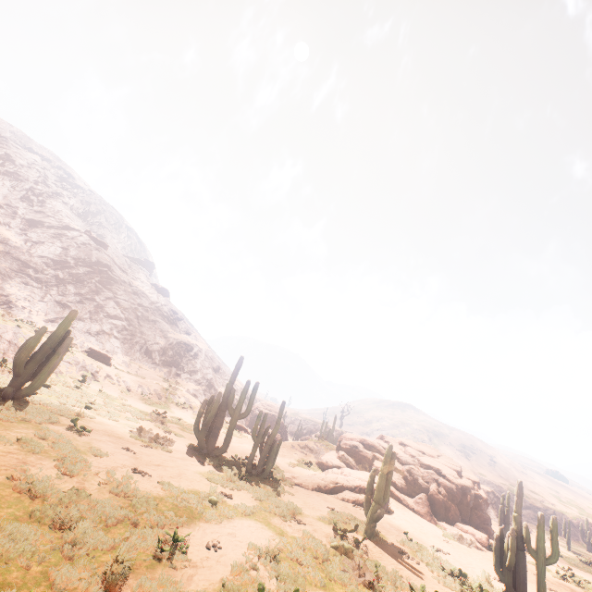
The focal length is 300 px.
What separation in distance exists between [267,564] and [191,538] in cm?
188

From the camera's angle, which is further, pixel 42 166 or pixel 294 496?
pixel 42 166

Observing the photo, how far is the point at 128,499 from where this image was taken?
728 centimetres

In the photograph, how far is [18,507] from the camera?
18.9 ft

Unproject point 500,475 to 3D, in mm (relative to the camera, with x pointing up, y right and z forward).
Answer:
(-37988, 43262, 62500)

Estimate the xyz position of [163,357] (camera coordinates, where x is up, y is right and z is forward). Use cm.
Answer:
(-913, -1970, 4394)

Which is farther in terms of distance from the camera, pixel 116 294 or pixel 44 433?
pixel 116 294

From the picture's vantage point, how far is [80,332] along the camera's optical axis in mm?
35969

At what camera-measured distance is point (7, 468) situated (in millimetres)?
6449

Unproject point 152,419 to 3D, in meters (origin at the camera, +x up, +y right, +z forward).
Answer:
(-8.36, -9.73, 20.03)

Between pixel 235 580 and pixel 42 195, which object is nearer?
pixel 235 580

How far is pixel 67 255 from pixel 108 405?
38944 mm

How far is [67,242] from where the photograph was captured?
50000 millimetres

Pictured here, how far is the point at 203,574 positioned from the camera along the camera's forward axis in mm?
5781

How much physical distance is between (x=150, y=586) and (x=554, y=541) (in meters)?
13.5

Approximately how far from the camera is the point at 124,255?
218 feet

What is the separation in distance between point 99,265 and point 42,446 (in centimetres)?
4924

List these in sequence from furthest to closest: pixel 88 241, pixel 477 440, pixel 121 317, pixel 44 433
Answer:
pixel 477 440, pixel 88 241, pixel 121 317, pixel 44 433

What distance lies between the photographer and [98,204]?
239 ft

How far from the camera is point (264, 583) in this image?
5.91 meters

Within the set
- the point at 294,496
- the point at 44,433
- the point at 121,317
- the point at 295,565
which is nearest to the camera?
the point at 295,565

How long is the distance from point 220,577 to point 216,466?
923 centimetres

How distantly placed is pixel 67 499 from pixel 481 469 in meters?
78.4
